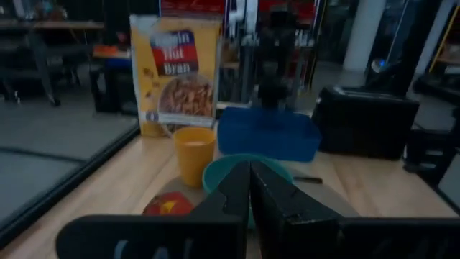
### is the small yellow-orange cup thinner than 40mm across
(yes/no)
no

### How long would a straight line from the small yellow-orange cup at x=194, y=139 to the teal bowl at x=218, y=169 be? (in millimeters)
I get 90mm.

### Measure longest side of the small yellow-orange cup. (in millimeters)
My estimate is 120mm.

